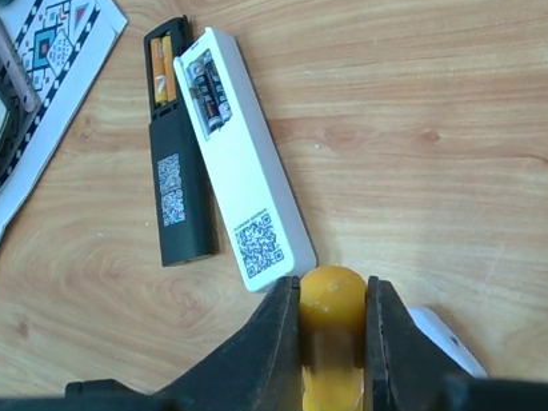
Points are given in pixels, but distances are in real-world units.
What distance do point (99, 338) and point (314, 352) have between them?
31.4 cm

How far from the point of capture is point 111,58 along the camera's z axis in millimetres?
422

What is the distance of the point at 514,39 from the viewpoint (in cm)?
23.3

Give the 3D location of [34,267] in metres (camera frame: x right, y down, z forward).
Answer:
(-0.188, 0.049, 0.470)

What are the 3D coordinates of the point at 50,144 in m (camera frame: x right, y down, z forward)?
(-0.173, -0.047, 0.465)

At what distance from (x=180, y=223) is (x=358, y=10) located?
0.501ft

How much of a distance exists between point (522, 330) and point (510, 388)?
210mm

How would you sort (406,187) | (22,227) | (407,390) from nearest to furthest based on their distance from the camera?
(407,390), (406,187), (22,227)

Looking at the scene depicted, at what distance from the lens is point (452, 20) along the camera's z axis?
0.827ft

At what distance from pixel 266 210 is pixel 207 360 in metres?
0.197

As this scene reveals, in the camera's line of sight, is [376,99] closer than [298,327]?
No

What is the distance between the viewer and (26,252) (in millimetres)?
479

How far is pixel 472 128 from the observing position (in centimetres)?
24.1

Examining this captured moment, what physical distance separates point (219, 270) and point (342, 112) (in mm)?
117

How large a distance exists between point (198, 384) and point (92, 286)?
355 mm

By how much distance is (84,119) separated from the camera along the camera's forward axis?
1.438 ft

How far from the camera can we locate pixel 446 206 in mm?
246

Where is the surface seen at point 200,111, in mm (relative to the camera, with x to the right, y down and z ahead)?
(-40, -52, 328)

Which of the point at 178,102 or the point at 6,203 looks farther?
the point at 6,203

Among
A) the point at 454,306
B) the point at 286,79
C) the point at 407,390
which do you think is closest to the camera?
the point at 407,390

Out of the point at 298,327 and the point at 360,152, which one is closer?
the point at 298,327

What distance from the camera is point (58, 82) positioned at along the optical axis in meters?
0.466

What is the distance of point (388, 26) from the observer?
0.274 m
